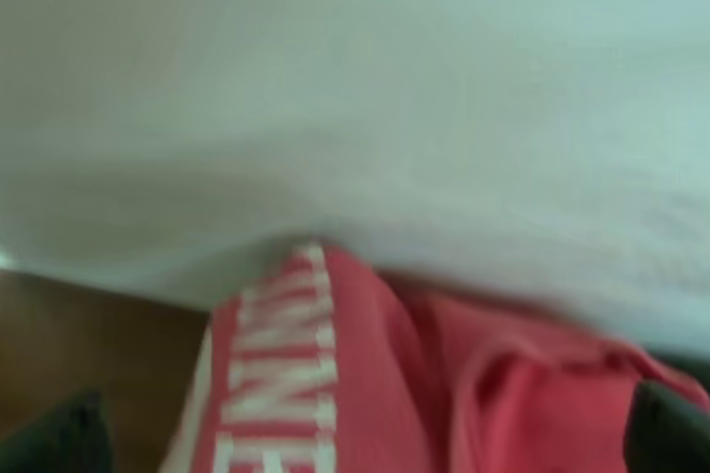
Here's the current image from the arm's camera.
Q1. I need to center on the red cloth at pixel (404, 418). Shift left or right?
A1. Right.

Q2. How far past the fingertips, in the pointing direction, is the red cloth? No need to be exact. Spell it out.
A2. One hundred five millimetres.

